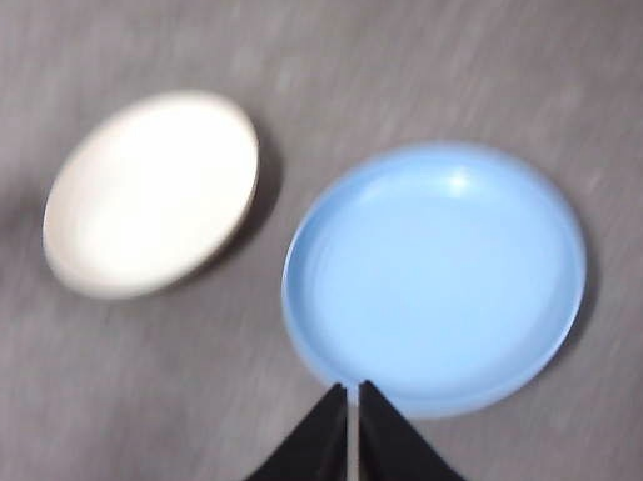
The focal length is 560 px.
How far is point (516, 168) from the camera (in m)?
0.40
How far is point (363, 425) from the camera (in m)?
0.10
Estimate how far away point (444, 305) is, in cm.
38.6
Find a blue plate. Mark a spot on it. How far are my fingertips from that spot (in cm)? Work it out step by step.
Where the fingertips would meet: at (354, 400), depth ~ 12.3 cm
Blue plate: at (435, 274), depth ~ 39.9 cm
Ahead = object depth - fingertip depth = 39.9 - 12.3 = 27.6 cm
Right of the fingertips ~ 6.0 cm
Down from the fingertips ~ -2.4 cm
Distance = sqrt(ahead**2 + right**2 + down**2) = sqrt(27.6**2 + 6.0**2 + (-2.4)**2) = 28.3 cm
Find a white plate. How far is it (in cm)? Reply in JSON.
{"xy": [151, 191], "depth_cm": 50.2}
